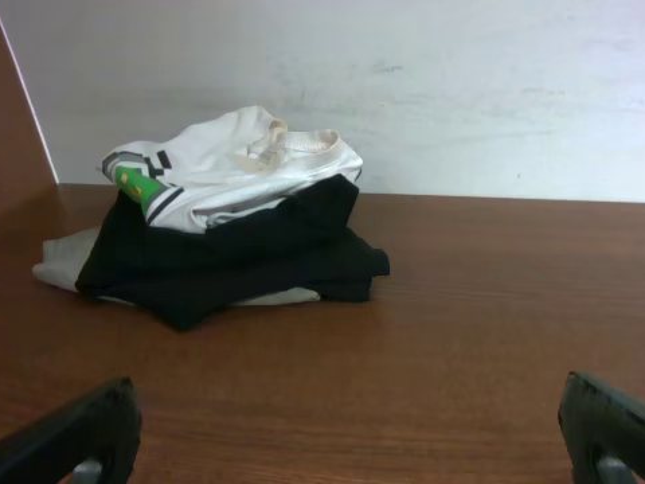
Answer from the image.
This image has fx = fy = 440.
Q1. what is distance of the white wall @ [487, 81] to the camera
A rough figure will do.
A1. 530 mm

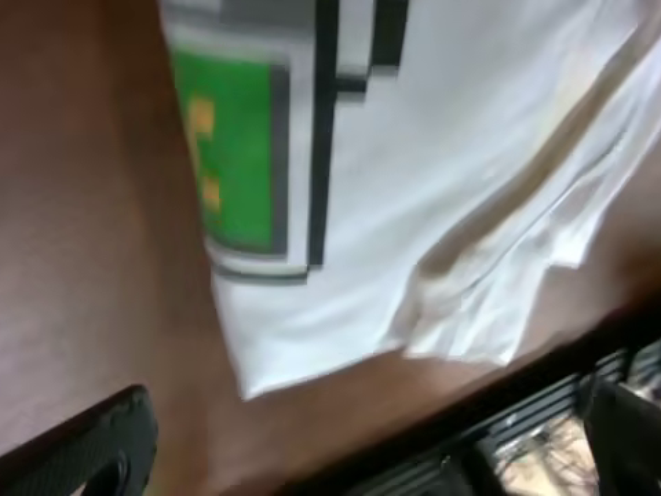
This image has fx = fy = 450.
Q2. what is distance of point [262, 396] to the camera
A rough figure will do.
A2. 266 mm

